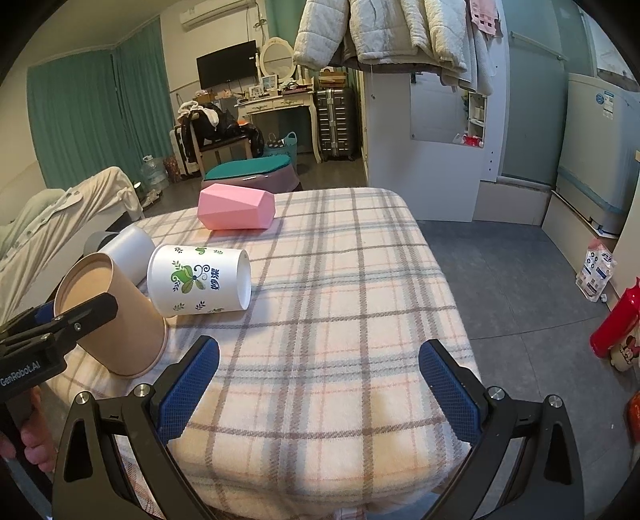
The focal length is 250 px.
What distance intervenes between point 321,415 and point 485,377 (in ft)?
2.336

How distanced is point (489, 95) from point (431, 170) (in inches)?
20.11

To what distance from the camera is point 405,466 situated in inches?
4.09

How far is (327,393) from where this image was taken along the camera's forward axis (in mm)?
150

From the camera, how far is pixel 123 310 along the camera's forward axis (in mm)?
148

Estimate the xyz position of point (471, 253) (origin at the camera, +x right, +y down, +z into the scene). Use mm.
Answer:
(720, -75, 1015)

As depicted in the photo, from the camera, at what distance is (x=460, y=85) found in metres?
0.722

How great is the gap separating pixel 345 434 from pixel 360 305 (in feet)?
0.355

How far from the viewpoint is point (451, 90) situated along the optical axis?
0.890 meters

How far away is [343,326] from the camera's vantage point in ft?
0.629

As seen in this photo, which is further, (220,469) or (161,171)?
(161,171)

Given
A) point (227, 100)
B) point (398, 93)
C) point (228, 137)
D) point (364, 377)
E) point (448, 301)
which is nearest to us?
point (364, 377)

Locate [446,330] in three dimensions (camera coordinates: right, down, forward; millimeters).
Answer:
(100, 49, 174)

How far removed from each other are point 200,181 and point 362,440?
2.718 m

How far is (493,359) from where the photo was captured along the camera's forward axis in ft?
2.018

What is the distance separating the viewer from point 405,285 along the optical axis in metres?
0.218

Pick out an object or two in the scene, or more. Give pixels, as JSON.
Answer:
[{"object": "red bottle", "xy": [616, 325]}]

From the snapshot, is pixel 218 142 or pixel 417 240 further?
pixel 218 142
